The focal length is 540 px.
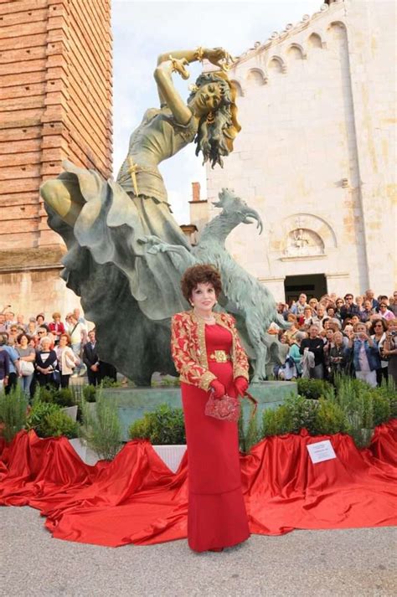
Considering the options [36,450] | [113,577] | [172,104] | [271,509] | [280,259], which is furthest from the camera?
[280,259]

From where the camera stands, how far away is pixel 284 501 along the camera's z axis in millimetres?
4520

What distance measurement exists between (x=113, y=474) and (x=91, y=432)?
0.56 metres

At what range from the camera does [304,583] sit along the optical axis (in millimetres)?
3057

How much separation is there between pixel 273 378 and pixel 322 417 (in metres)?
3.44

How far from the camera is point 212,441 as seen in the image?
11.7ft

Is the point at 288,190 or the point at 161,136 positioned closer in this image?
the point at 161,136

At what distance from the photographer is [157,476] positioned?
4949 mm

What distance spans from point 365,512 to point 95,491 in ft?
7.59

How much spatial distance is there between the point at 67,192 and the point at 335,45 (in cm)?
2146

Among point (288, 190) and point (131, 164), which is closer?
point (131, 164)

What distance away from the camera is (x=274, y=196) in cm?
2272

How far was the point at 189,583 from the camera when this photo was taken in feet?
10.2

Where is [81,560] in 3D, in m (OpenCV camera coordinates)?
(-0.76, 1.69, 3.47)

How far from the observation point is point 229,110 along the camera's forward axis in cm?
713

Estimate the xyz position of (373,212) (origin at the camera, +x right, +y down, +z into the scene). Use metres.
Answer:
(7.25, -3.56, 22.17)

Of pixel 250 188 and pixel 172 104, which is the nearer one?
pixel 172 104

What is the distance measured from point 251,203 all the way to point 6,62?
13.6 m

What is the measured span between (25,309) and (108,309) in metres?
14.8

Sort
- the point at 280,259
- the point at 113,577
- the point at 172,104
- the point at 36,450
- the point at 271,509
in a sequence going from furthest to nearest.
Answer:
1. the point at 280,259
2. the point at 172,104
3. the point at 36,450
4. the point at 271,509
5. the point at 113,577

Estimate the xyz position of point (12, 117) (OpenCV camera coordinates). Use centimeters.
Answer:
(-854, -833, 2470)

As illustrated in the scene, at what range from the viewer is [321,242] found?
22484 millimetres

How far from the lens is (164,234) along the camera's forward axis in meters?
6.42
